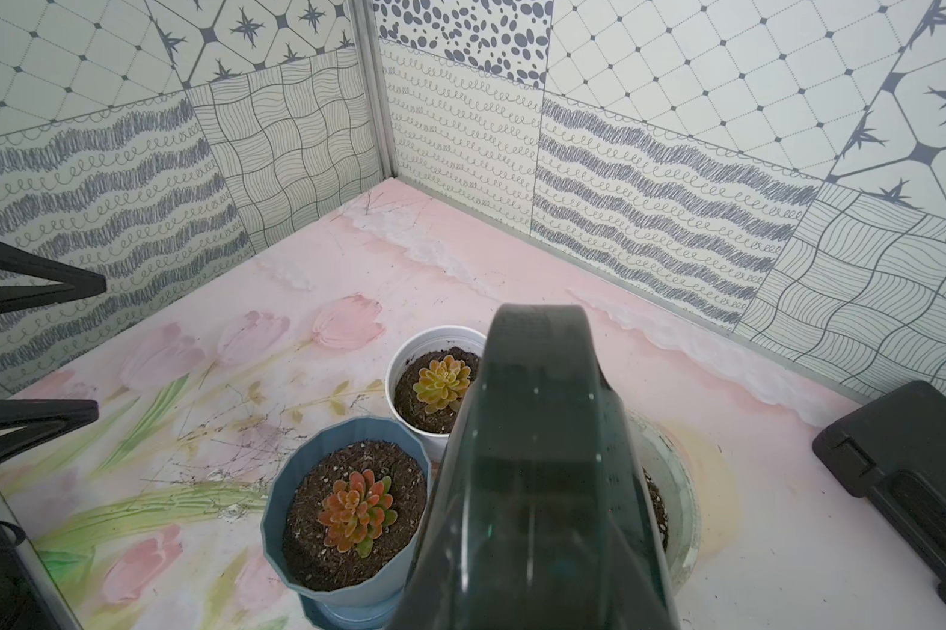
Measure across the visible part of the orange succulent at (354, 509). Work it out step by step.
Actual span ≈ 6.1 cm
Edge pixels: (324, 498), (390, 524)
Apparent span = √((390 − 324)² + (524 − 498)²) = 71 px
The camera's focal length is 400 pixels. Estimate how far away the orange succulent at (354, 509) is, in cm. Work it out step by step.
Distance from the camera = focal length × actual span / apparent span = 400 × 6.1 / 71 = 34.4 cm
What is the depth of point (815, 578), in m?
0.440
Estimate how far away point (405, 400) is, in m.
0.442
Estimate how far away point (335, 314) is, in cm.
64.6
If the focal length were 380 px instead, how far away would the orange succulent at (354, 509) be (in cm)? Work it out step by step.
Distance from the camera = focal length × actual span / apparent span = 380 × 6.1 / 71 = 32.6 cm
